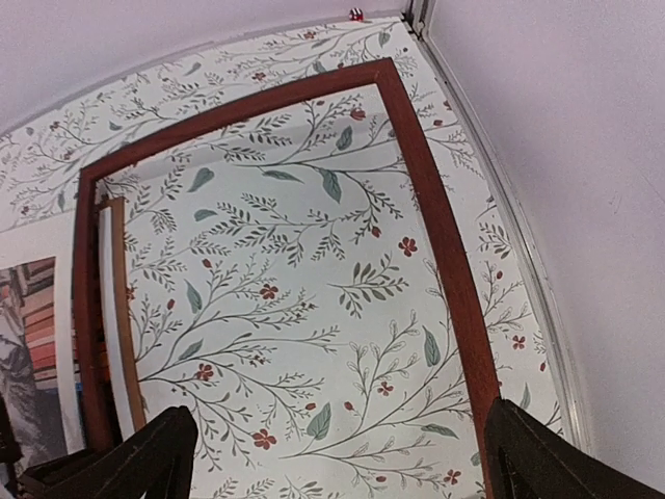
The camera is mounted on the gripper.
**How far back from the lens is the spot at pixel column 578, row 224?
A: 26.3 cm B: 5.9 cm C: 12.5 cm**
A

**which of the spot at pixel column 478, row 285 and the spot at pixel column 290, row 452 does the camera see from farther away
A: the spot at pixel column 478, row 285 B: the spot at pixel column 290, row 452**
A

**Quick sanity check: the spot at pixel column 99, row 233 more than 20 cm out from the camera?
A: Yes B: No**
A

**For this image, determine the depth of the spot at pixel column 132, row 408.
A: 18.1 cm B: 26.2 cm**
B

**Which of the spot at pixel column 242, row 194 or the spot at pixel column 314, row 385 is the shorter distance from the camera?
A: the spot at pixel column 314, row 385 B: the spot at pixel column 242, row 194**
A

